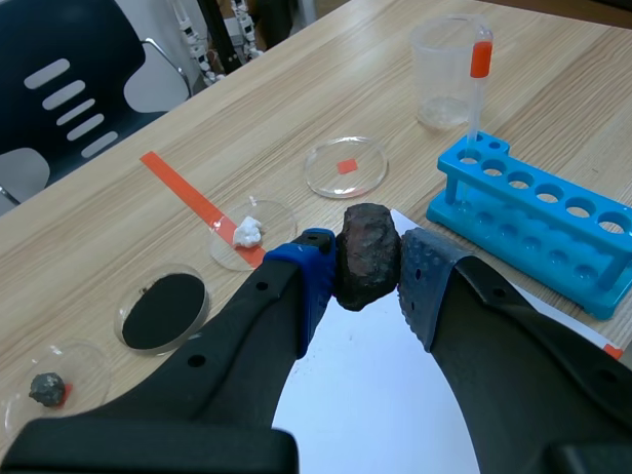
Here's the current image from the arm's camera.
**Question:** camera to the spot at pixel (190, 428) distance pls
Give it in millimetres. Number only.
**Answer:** 49

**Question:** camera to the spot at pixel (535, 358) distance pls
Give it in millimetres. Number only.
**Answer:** 76

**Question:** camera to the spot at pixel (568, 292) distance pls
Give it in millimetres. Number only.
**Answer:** 299

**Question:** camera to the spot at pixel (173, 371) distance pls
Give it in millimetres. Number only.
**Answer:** 72

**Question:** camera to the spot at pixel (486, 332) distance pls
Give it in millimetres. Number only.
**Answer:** 90

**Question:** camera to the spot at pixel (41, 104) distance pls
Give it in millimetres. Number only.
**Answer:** 970

